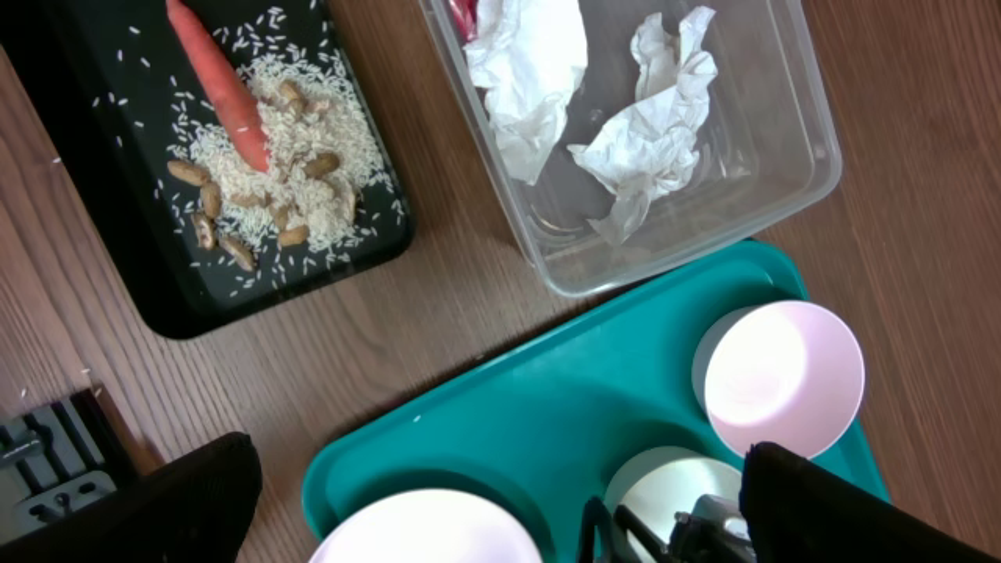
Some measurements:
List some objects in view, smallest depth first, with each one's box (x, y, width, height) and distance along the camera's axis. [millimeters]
- crumpled white tissue: [465, 0, 123, 185]; 313 mm
- red carrot: [166, 0, 101, 172]; 321 mm
- clear plastic container: [422, 0, 419, 297]; 332 mm
- black tray: [0, 0, 413, 338]; 334 mm
- brown peanut: [303, 153, 38, 25]; 338 mm
- crumpled white tissue: [568, 6, 150, 240]; 342 mm
- brown peanut: [167, 160, 44, 26]; 342 mm
- brown peanut: [269, 205, 20, 26]; 342 mm
- brown peanut: [200, 181, 22, 38]; 342 mm
- white rice pile: [174, 53, 214, 199]; 344 mm
- brown peanut: [191, 213, 26, 37]; 344 mm
- brown peanut: [278, 225, 32, 22]; 352 mm
- brown peanut: [219, 236, 38, 36]; 354 mm
- white bowl: [310, 489, 231, 74]; 391 mm
- teal tray: [302, 242, 586, 321]; 395 mm

